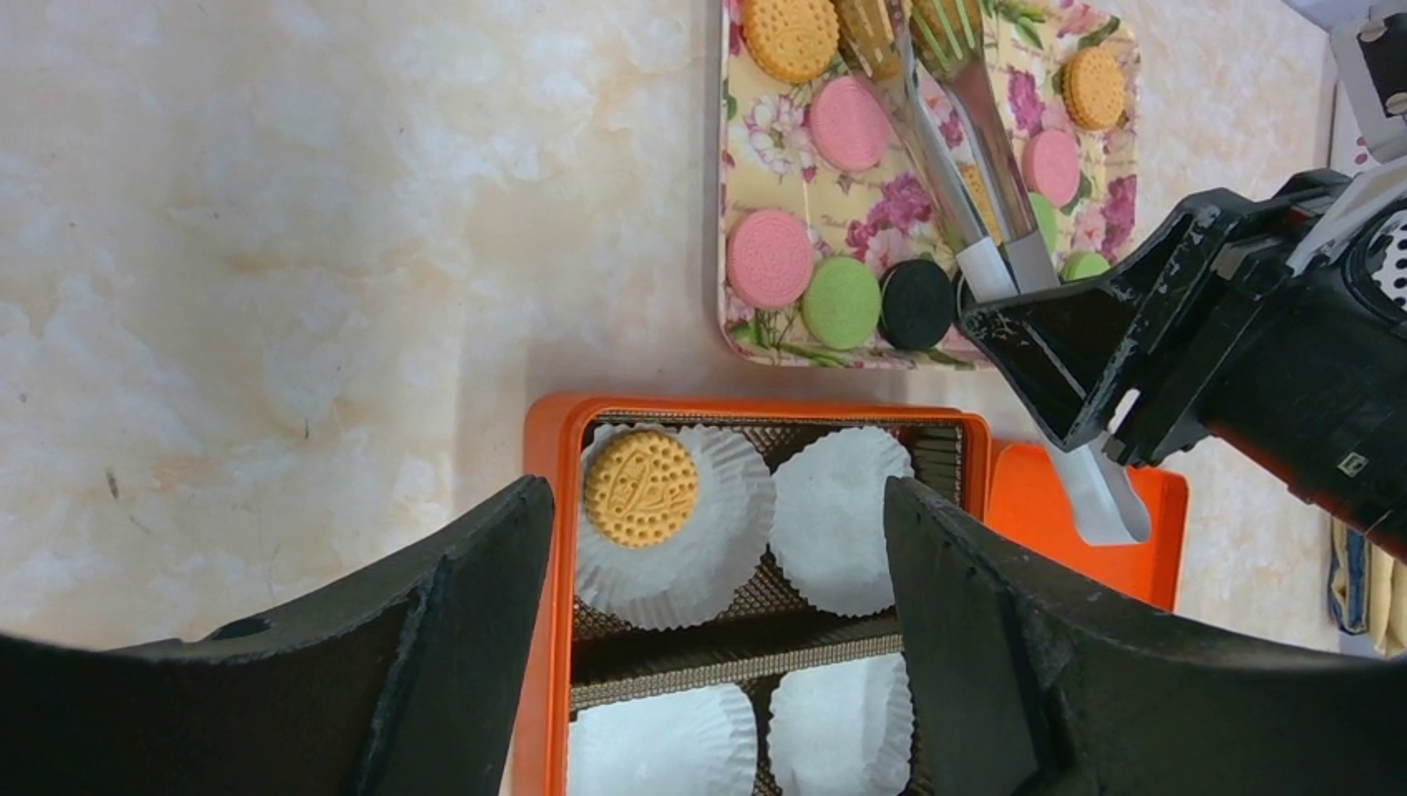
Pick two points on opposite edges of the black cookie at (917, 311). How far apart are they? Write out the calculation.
True size ≈ 4.5 cm
Edge pixels: (917, 259), (917, 349)
Apparent size = 349 − 259 = 90 px
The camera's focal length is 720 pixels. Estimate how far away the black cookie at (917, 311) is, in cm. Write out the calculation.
Distance from the camera = focal length × true size ÷ apparent size = 720 × 4.5 ÷ 90 = 36.0 cm
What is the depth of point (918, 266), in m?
0.362
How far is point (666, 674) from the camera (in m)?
0.273
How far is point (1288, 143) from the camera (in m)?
0.565
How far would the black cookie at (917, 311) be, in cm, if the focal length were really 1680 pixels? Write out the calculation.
Distance from the camera = focal length × true size ÷ apparent size = 1680 × 4.5 ÷ 90 = 84.0 cm
